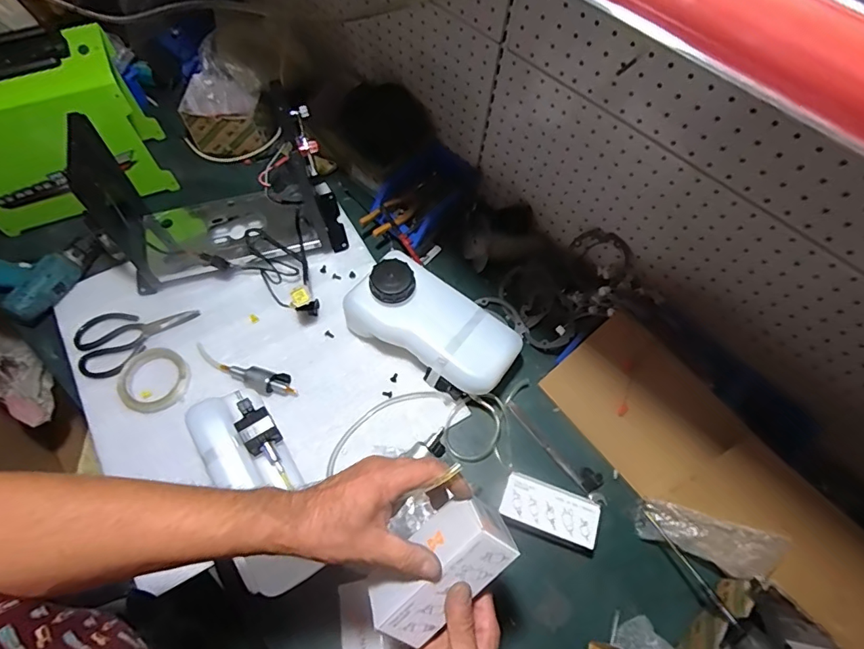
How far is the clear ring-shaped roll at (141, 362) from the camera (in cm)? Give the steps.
Edges: (117, 380), (189, 380)
True size ≈ 11.0 cm
Size in the image = 189 − 117 = 72 px
Focal length ≈ 490 px
Distance from the camera = focal length × true size / size in the image = 490 × 11.0 / 72 = 74.9 cm
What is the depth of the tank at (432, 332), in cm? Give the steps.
Edges: (360, 281), (502, 378)
True size ≈ 26.4 cm
Size in the image = √((502 − 360)² + (378 − 281)²) = 172 px
Distance from the camera = focal length × true size / size in the image = 490 × 26.4 / 172 = 75.2 cm
